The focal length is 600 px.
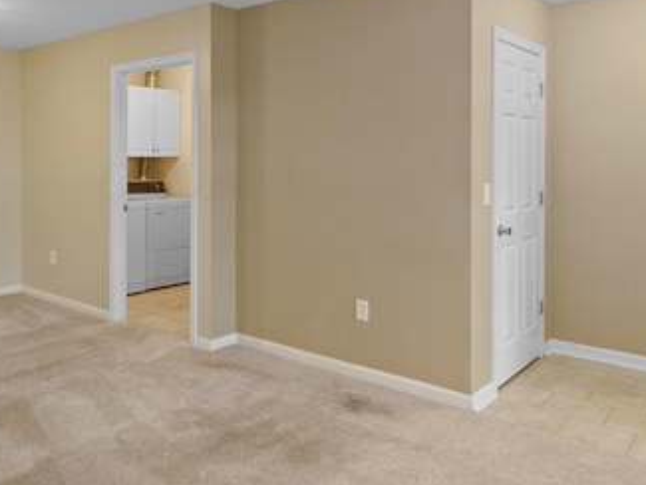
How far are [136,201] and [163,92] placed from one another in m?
1.32

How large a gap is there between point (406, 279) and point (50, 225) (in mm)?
3384

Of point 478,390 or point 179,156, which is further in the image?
point 179,156

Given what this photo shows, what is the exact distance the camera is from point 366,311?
3.73 metres

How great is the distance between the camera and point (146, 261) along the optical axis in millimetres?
5851

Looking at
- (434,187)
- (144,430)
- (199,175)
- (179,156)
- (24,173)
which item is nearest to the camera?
(144,430)

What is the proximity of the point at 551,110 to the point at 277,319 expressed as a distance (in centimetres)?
235

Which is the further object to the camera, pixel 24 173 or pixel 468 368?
pixel 24 173

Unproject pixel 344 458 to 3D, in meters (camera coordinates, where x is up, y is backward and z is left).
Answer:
(-0.93, -2.78, -0.07)

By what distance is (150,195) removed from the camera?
20.4 ft

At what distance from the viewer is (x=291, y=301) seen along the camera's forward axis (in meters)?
4.05

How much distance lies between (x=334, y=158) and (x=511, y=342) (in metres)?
1.54

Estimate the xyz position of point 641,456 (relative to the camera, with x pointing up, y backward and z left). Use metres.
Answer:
(-0.93, -3.05, -1.38)

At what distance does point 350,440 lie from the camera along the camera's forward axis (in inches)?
116

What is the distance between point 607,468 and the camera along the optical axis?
2891 mm

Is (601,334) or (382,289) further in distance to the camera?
(601,334)

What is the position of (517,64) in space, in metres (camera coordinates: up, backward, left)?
(1.09, -3.76, -1.15)

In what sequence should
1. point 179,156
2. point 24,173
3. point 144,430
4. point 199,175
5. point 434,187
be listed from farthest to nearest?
1. point 179,156
2. point 24,173
3. point 199,175
4. point 434,187
5. point 144,430

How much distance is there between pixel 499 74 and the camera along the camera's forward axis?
3.50 m

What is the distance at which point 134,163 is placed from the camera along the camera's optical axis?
21.8 feet

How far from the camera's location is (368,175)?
363 centimetres

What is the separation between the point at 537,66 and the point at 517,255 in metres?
1.24

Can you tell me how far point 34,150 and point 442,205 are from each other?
3.90 metres
